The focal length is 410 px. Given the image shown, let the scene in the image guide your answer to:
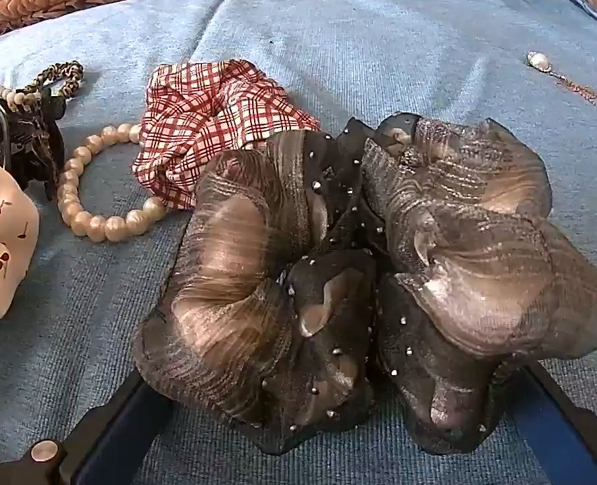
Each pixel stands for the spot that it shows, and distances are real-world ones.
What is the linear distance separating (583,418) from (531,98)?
7.78 inches

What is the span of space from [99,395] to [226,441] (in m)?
0.042

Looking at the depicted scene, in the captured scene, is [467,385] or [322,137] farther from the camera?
[322,137]

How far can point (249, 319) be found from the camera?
0.277 ft

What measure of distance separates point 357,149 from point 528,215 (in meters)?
0.047

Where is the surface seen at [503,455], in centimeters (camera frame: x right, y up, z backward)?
(5.4, -5.7, -8.7)

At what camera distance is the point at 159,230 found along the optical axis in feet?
0.477

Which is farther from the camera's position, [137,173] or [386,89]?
[386,89]

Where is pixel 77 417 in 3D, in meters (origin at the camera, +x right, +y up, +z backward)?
(-0.067, -0.051, -0.099)

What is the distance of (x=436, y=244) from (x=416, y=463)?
0.198ft

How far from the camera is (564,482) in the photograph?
0.204 ft

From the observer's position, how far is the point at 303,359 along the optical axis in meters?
0.082

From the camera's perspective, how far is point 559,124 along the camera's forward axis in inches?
7.22

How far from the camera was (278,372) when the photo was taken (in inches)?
3.31

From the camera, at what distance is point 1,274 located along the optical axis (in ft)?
0.349

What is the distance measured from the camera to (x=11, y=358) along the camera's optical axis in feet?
0.365

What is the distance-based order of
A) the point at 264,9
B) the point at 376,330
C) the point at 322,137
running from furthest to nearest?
the point at 264,9, the point at 322,137, the point at 376,330

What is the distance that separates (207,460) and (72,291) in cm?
7.8

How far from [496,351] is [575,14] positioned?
50.3cm

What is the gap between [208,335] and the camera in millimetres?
83

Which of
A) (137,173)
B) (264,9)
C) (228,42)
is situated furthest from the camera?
(264,9)

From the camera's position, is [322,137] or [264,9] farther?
[264,9]

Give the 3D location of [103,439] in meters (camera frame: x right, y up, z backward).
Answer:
(-0.043, -0.042, -0.072)
